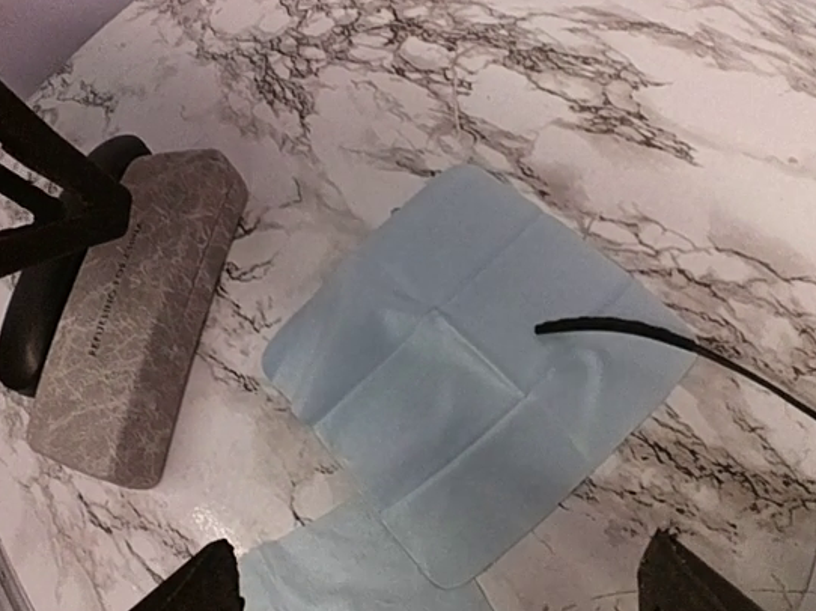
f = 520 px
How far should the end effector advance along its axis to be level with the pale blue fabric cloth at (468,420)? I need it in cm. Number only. 9
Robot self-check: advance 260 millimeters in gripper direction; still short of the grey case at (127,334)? no
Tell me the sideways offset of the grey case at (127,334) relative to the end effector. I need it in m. 0.13 left
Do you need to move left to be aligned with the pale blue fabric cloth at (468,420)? no
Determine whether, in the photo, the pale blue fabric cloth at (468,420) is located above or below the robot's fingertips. above
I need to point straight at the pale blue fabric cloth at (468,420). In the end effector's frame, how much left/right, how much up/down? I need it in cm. 1 right / 3 down
